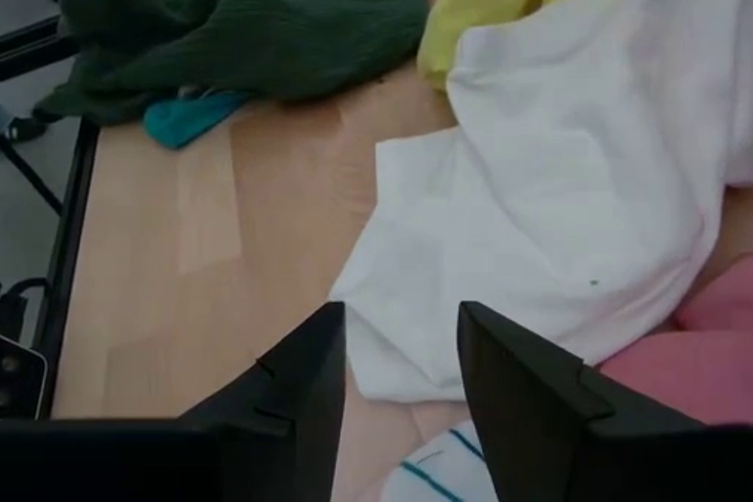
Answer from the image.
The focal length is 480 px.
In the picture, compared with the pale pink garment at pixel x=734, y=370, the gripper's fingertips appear higher.
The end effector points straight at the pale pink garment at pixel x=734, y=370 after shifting 0.13 metres to the right and 0.05 metres down.
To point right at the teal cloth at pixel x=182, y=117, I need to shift 0.15 metres to the left and 0.01 metres up.
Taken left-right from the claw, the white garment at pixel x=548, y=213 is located 0.08 metres to the right.
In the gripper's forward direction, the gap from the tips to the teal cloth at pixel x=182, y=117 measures 0.30 metres.
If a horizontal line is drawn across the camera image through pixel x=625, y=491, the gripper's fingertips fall above it.
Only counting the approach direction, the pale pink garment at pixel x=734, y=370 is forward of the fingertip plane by 0.05 metres.
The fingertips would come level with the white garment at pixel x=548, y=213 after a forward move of 0.11 metres.
